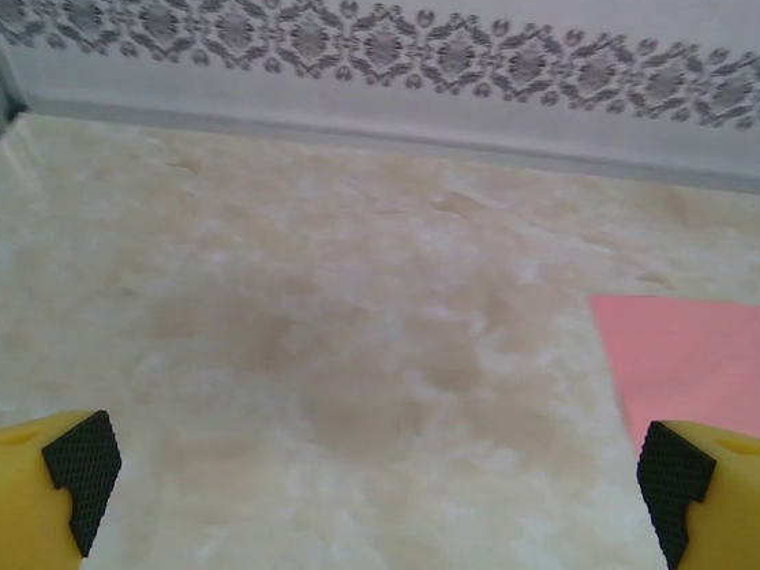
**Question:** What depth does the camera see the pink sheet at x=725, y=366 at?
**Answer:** Roughly 351 mm

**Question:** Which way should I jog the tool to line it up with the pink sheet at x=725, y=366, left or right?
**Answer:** Right

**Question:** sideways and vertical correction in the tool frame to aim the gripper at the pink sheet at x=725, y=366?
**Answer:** 229 mm to the right, then 153 mm down

